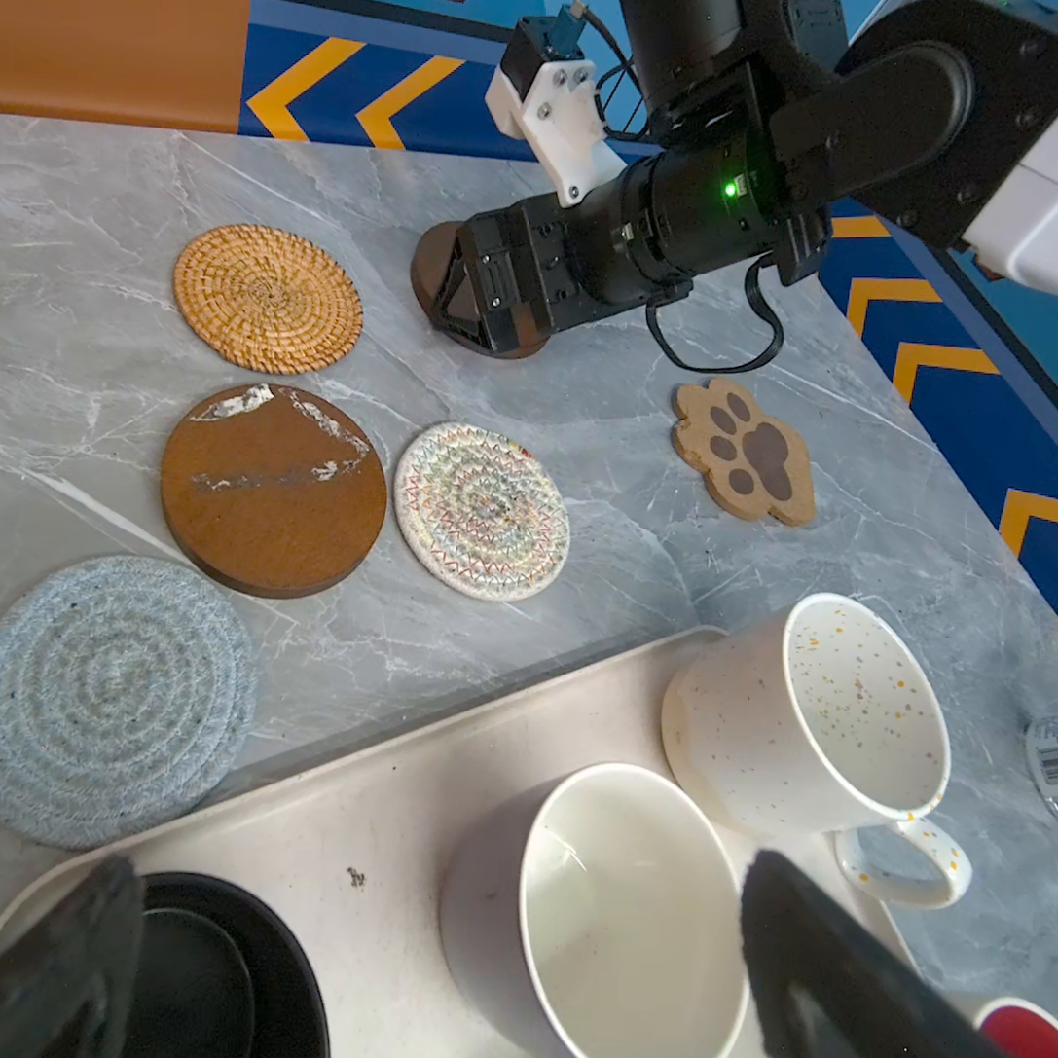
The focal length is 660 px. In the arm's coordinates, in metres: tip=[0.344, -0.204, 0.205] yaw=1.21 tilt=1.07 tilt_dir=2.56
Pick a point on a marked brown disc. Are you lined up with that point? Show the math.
Marked brown disc: at (276, 495)
Going straight down, the gripper lands at: (306, 926)
Offset right in the image ≈ -0.015 m
Offset up in the image ≈ 0.173 m
Image right, in the arm's axes = (cos(yaw), sin(yaw)) = (cos(1.21), sin(1.21)) = (0.353, 0.936)
Image up, in the arm's axes = (-sin(yaw), cos(yaw)) = (-0.936, 0.353)
Move = offset right × image right + offset up × image up = -0.015 × (0.353, 0.936) + 0.173 × (-0.936, 0.353) = (-0.167, 0.047) m
Goal = tip + move = (0.344, -0.204) + (-0.167, 0.047) = (0.177, -0.157) m
Distance to move = √((-0.167)² + 0.047²) = 0.173 m
Lined up (within 0.02 m)? 0.173 ≥ 0.02, so no
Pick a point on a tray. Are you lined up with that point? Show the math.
Tray: at (335, 840)
Going straight down, the gripper lands at: (306, 926)
Offset right in the image ≈ 0.028 m
Offset up in the image ≈ 0.032 m
Image right, in the arm's axes = (cos(yaw), sin(yaw)) = (cos(1.21), sin(1.21)) = (0.353, 0.936)
Image up, in the arm's axes = (-sin(yaw), cos(yaw)) = (-0.936, 0.353)
Move = offset right × image right + offset up × image up = 0.028 × (0.353, 0.936) + 0.032 × (-0.936, 0.353) = (-0.020, 0.038) m
Goal = tip + move = (0.344, -0.204) + (-0.020, 0.038) = (0.324, -0.166) m
Distance to move = √((-0.020)² + 0.038²) = 0.043 m
Lined up (within 0.02 m)? 0.043 ≥ 0.02, so no
